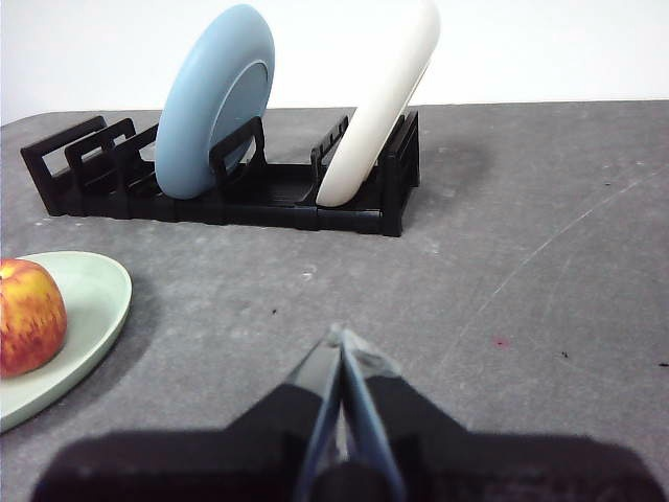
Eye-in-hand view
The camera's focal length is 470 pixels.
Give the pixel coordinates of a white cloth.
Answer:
Not in frame
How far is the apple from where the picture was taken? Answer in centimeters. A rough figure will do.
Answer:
29
